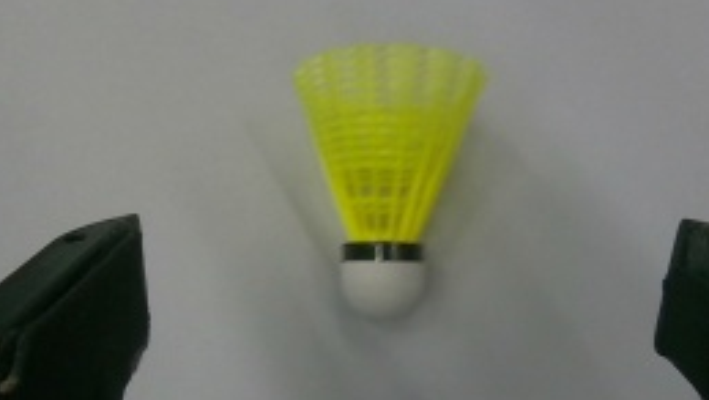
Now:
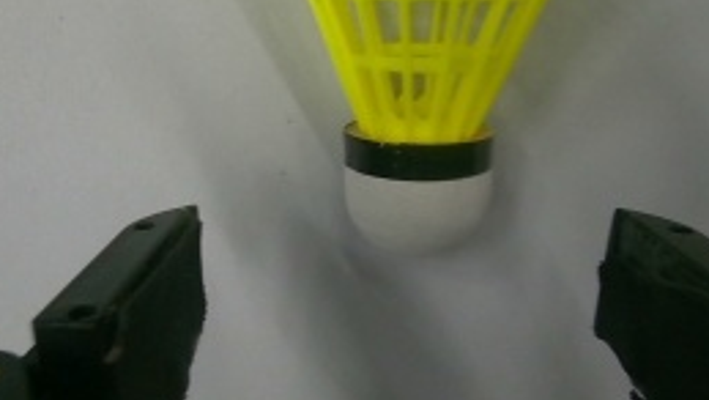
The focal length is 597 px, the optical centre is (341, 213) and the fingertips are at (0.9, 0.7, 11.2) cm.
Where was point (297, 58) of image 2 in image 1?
[313, 217]
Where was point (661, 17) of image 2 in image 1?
[514, 200]
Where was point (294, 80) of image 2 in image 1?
[310, 229]
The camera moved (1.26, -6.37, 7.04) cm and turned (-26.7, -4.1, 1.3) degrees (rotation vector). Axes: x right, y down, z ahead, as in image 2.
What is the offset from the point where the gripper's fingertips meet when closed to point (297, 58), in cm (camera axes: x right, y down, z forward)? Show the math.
Same point in image 1: (313, 217)
Lens distortion: small
Corrected for the turn = (313, 217) rotated by (26.7, 4.1, -1.3) degrees = (352, -82)
Disparity in y = -82 - 58 = -140 px
Pixels from centre = -82 - 213 = -295 px
Depth = (focal length * move down - pixels from centre * move ahead) / disparity = (597 * (-6.37) - (-295) * 7.04) / (-140) = (-3802.89 - (-2076.8)) / (-140) = -1726.09 / (-140) = 12.3 cm
Right of the camera = (x - centre x) * depth / focal length = (297 - 341) * 12.3 / 597 = -0.9 cm
Down from the camera = (y - centre y) * depth / focal length = (58 - 213) * 12.3 / 597 = -3.2 cm
From the fingertips = (right, down, depth) - fingertips = (-0.9, -3.2, 12.3) - (0.9, 0.7, 11.2) = (-1.8, -3.9, 1.1) cm
Is that point where the fingertips would close? no
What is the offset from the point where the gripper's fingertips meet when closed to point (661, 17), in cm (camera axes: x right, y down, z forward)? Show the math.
Same point in image 1: (514, 200)
Lens distortion: small
Corrected for the turn = (514, 200) rotated by (26.7, 4.1, -1.3) degrees = (585, -114)
Disparity in y = -114 - 17 = -131 px
Pixels from centre = -114 - 213 = -327 px
Depth = (focal length * move down - pixels from centre * move ahead) / disparity = (597 * (-6.37) - (-327) * 7.04) / (-131) = (-3802.89 - (-2302.08)) / (-131) = -1500.81 / (-131) = 11.5 cm
Right of the camera = (x - centre x) * depth / focal length = (661 - 341) * 11.5 / 597 = 6.2 cm
Down from the camera = (y - centre y) * depth / focal length = (17 - 213) * 11.5 / 597 = -3.8 cm
From the fingertips = (right, down, depth) - fingertips = (6.2, -3.8, 11.5) - (0.9, 0.7, 11.2) = (5.3, -4.5, 0.3) cm
Is that point where the fingertips would close? no
